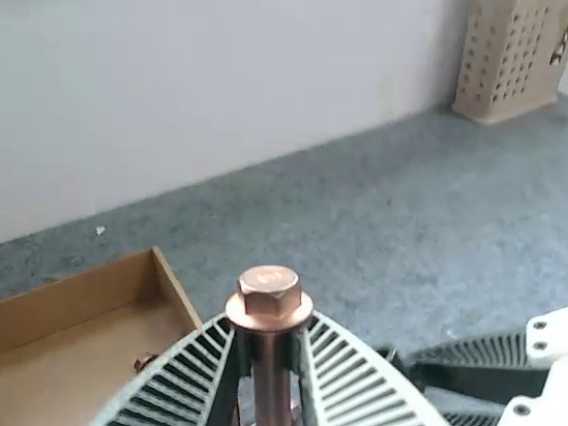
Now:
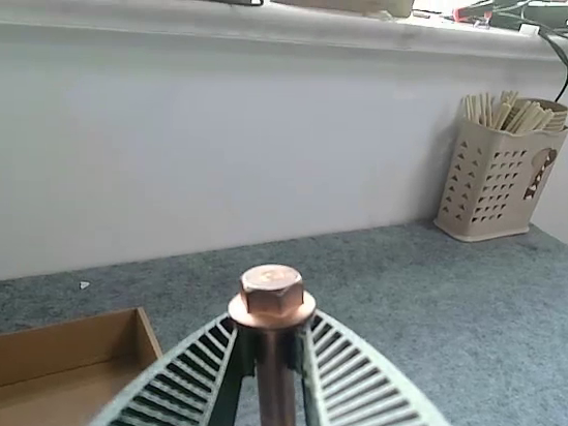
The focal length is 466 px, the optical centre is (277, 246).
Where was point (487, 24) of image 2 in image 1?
out of view
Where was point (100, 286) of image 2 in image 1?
[116, 229]
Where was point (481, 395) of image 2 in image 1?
[509, 286]
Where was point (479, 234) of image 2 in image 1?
[502, 113]
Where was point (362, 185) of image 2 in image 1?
[370, 79]
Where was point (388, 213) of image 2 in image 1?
[401, 105]
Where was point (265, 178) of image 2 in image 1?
[263, 89]
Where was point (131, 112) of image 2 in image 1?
[106, 41]
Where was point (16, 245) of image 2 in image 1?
[24, 201]
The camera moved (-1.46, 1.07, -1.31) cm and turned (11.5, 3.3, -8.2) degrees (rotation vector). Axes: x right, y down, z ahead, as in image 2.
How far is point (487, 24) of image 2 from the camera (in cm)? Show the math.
Match in image 1: out of view, so can't triangulate
Depth ≈ 56.9 cm
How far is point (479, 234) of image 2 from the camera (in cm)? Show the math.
Match in image 1: (502, 113)
Lens distortion: small
With the camera's turn undone = (502, 113) rotated by (-11.5, -3.3, 8.2) degrees = (473, 241)
Shift in y = 241 - 234 = 7 px, too small to triangulate
Depth ≈ 65.2 cm
